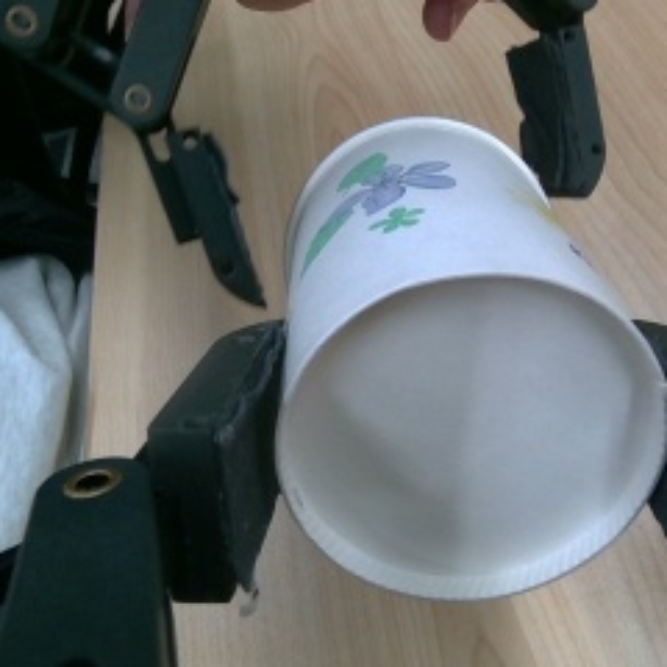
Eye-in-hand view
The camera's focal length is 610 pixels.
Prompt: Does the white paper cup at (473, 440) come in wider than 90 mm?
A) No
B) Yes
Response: A) No

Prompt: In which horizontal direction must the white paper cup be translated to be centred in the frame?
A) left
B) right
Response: A) left

